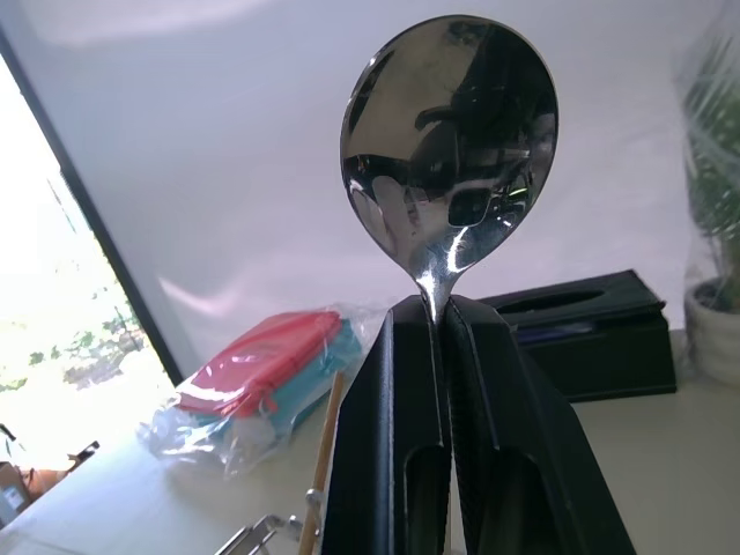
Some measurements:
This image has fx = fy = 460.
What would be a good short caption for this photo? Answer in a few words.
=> Gripper holding a shiny spoon upright
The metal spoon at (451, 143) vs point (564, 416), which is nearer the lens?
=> point (564, 416)
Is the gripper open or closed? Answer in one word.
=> Closed
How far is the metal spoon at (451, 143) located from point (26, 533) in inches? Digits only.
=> 29.9
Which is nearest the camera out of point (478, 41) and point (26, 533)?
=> point (478, 41)
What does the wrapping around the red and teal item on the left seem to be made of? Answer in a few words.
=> Clear plastic
